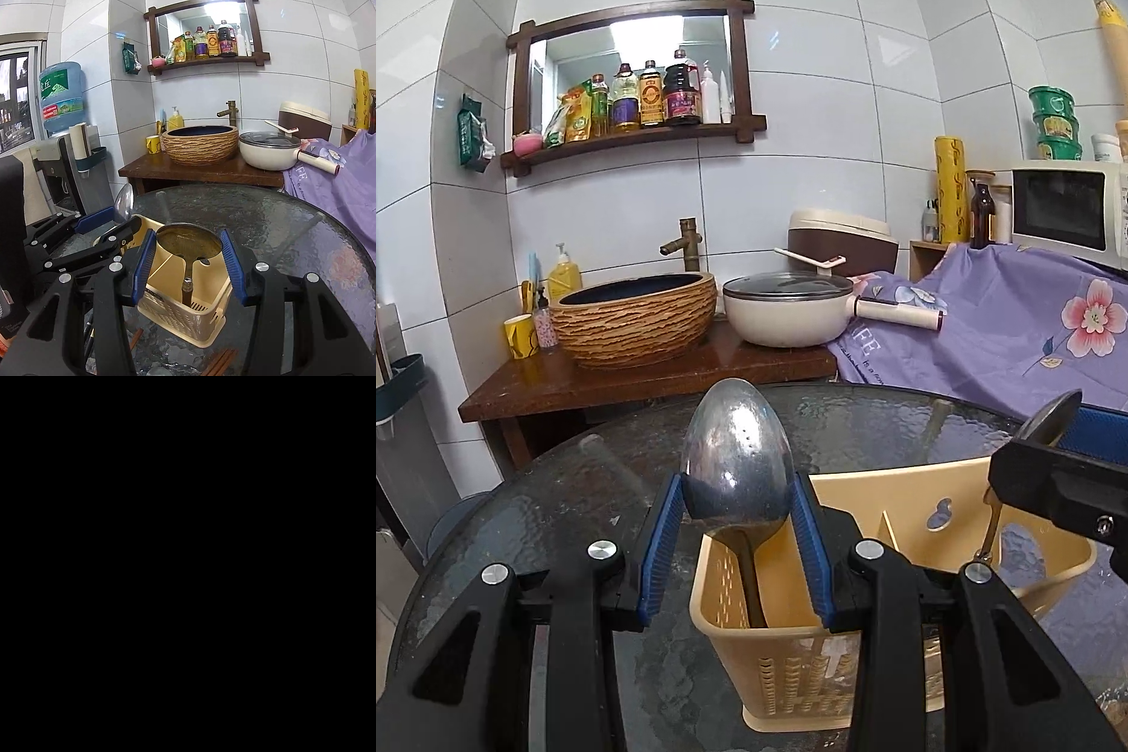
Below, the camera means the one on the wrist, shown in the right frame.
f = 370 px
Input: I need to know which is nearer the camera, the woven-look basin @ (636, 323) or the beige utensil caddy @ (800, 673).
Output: The beige utensil caddy.
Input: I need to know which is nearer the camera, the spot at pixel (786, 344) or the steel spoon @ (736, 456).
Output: The steel spoon @ (736, 456).
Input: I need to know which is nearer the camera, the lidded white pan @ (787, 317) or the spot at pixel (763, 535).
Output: The spot at pixel (763, 535).
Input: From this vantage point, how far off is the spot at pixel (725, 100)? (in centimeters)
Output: About 85.1 cm.
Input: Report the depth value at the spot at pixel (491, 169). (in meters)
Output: About 0.729 m.
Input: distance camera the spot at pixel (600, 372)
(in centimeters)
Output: About 71.6 cm.
